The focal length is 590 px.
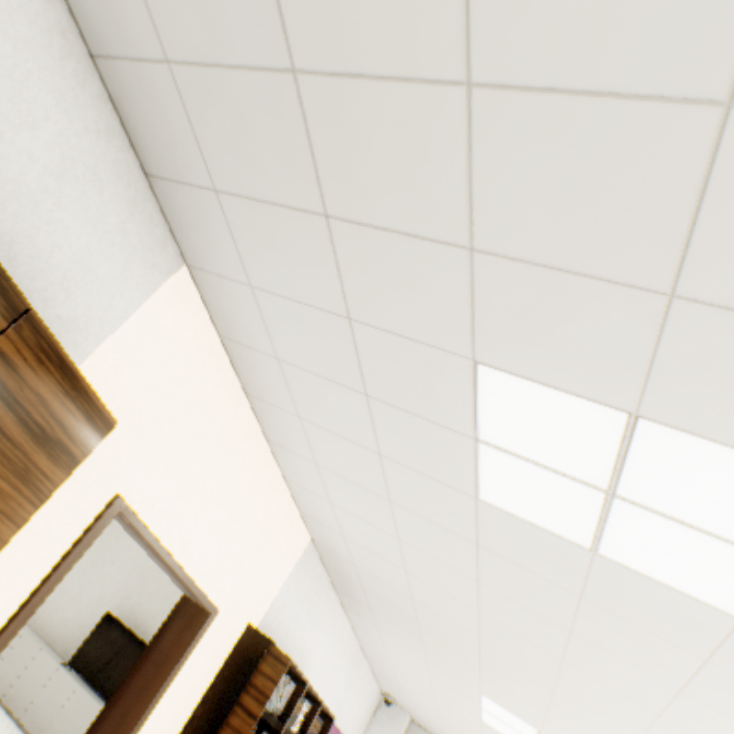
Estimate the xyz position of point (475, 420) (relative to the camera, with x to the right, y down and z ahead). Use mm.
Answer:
(400, 186, 2381)

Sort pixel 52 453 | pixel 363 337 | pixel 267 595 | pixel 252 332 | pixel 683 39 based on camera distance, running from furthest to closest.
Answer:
pixel 267 595 > pixel 252 332 > pixel 363 337 > pixel 52 453 > pixel 683 39

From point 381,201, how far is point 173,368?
1.56 meters

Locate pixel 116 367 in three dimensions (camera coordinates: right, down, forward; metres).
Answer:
(-1.11, -0.01, 2.49)

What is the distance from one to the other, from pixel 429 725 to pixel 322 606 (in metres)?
3.89

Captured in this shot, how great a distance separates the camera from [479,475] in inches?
106

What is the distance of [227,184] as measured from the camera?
6.68 ft

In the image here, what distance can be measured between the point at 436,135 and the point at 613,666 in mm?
3142

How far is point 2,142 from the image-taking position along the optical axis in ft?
5.63

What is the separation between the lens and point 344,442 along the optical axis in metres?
3.20

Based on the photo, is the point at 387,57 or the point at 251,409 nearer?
the point at 387,57

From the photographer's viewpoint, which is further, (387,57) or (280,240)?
(280,240)

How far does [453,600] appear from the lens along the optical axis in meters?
4.15

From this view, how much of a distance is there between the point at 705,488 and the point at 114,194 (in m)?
2.28

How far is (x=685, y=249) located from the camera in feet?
4.59

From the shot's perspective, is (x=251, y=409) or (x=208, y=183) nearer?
(x=208, y=183)

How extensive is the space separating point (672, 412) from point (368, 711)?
8014 millimetres

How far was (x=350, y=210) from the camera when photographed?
1827mm

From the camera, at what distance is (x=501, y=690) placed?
16.9ft

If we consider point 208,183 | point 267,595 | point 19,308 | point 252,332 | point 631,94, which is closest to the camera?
point 631,94

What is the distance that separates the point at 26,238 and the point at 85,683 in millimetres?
8833

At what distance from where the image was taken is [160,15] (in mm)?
1578

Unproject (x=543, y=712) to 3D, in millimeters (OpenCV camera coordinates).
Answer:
(1256, 2509, 4941)
